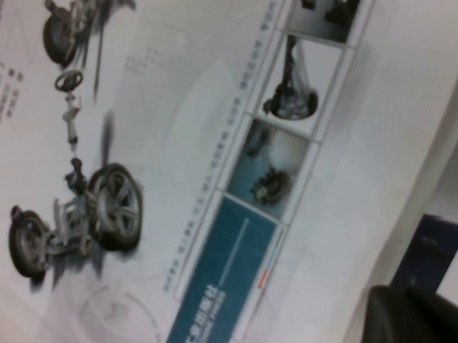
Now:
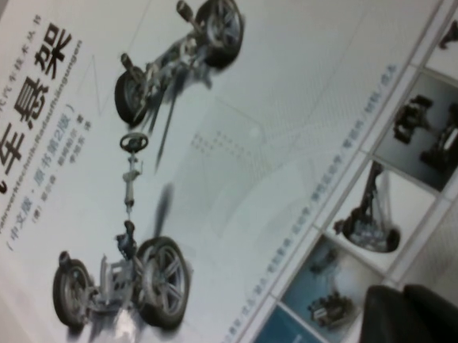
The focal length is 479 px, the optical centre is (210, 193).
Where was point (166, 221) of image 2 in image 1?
[111, 148]
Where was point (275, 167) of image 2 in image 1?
[204, 68]
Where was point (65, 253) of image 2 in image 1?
[16, 207]
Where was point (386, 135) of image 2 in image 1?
[295, 8]
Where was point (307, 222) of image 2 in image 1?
[240, 111]
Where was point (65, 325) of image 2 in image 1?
[26, 278]
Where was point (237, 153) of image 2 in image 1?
[167, 64]
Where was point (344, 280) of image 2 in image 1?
[277, 154]
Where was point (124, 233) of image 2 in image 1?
[72, 171]
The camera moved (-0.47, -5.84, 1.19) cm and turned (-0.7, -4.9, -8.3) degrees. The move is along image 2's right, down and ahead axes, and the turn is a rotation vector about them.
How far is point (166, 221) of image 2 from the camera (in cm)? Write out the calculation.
In image 1: (111, 148)
Lens distortion: small
Corrected for the turn = (111, 148) rotated by (0.7, 4.9, 8.3) degrees = (161, 132)
Shift in y = 132 − 221 = -89 px
Pixels from centre = 132 − 193 = -61 px
Depth = (focal length × move down − pixels from centre × move ahead) ÷ shift = (479 × (-5.84) − (-61) × 1.19) ÷ (-89) = (-2797.36 − (-72.59)) ÷ (-89) = -2724.77 ÷ (-89) = 30.6 cm
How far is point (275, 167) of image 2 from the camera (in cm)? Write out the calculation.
In image 1: (204, 68)
Lens distortion: small
Corrected for the turn = (204, 68) rotated by (0.7, 4.9, 8.3) degrees = (264, 65)
Shift in y = 65 − 167 = -102 px
Pixels from centre = 65 − 193 = -128 px
Depth = (focal length × move down − pixels from centre × move ahead) ÷ shift = (479 × (-5.84) − (-128) × 1.19) ÷ (-102) = (-2797.36 − (-152.32)) ÷ (-102) = -2645.04 ÷ (-102) = 25.9 cm
